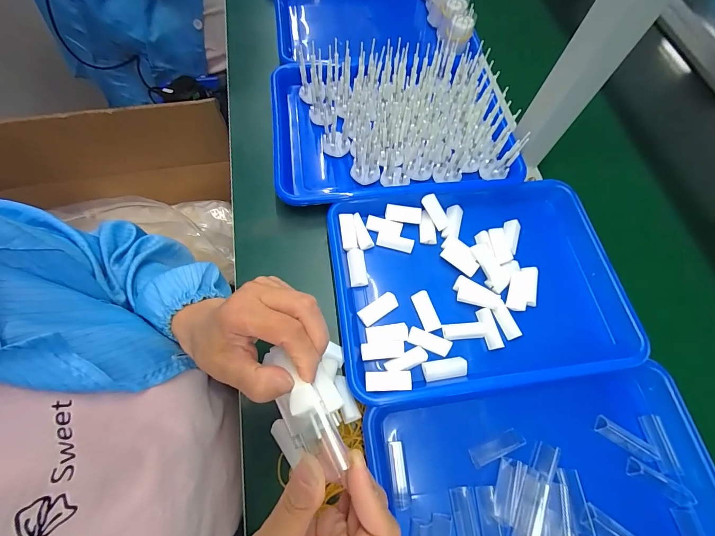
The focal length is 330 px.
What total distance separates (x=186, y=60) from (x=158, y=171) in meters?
0.387

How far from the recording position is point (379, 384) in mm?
331

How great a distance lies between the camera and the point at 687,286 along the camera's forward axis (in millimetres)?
554

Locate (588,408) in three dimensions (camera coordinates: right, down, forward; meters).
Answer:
(0.249, 0.152, 0.359)

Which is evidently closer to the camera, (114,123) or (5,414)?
(5,414)

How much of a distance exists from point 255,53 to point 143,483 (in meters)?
0.590

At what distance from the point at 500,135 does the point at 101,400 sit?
19.92 inches

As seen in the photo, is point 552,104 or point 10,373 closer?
point 10,373

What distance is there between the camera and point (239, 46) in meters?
0.546

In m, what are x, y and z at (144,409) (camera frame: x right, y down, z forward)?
(-0.156, 0.104, 0.244)

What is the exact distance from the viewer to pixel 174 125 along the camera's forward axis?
61.2 centimetres

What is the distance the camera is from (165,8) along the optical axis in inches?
31.80

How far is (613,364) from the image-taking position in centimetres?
35.4

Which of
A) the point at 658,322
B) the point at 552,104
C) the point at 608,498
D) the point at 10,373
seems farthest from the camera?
the point at 658,322

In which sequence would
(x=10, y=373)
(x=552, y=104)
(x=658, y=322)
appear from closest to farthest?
(x=10, y=373), (x=552, y=104), (x=658, y=322)

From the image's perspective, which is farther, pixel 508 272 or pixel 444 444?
pixel 508 272

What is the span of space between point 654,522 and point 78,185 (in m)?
1.024

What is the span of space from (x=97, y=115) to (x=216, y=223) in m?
0.257

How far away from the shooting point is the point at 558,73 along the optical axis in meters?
0.378

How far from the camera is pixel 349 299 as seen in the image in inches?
15.48

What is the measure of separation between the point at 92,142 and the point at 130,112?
4.62 inches

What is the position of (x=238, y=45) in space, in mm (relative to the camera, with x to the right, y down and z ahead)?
(-197, -368, 548)

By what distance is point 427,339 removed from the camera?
36.7 centimetres
